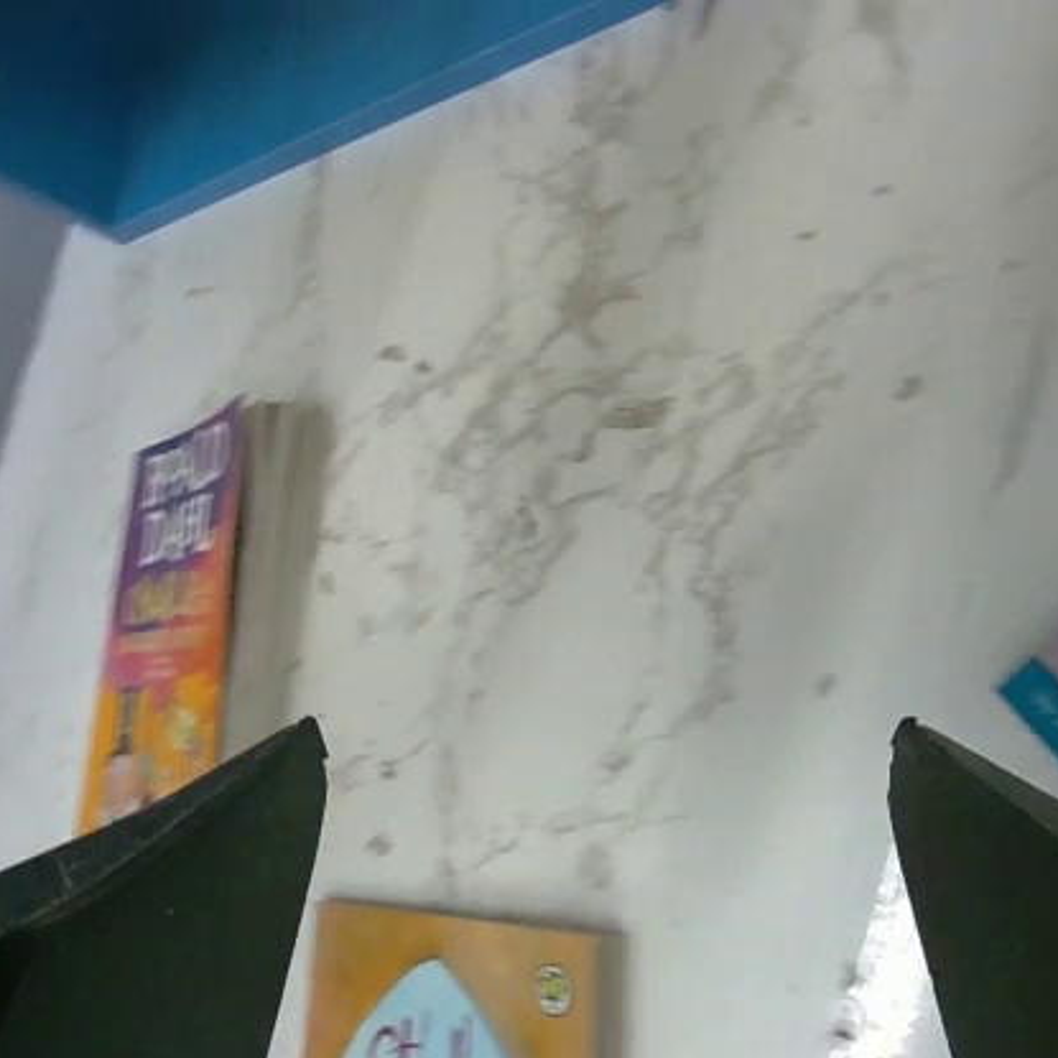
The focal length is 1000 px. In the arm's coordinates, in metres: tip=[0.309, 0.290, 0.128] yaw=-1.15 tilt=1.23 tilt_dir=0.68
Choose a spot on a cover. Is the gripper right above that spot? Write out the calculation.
Cover: at (449, 1038)
Going straight down, the gripper lands at: (896, 805)
Offset right in the image ≈ -0.140 m
Offset up in the image ≈ -0.061 m
Image right, in the arm's axes = (cos(yaw), sin(yaw)) = (cos(-1.15), sin(-1.15)) = (0.408, -0.913)
Image up, in the arm's axes = (-sin(yaw), cos(yaw)) = (0.913, 0.408)
Move = offset right · image right + offset up · image up = -0.140 · (0.408, -0.913) + (-0.061) · (0.913, 0.408) = (-0.113, 0.103) m
Target = tip + move = (0.309, 0.290) + (-0.113, 0.103) = (0.196, 0.393) m
Distance to move = √((-0.113)² + 0.103²) = 0.153 m
Lined up (within 0.02 m)? 0.153 ≥ 0.02, so no
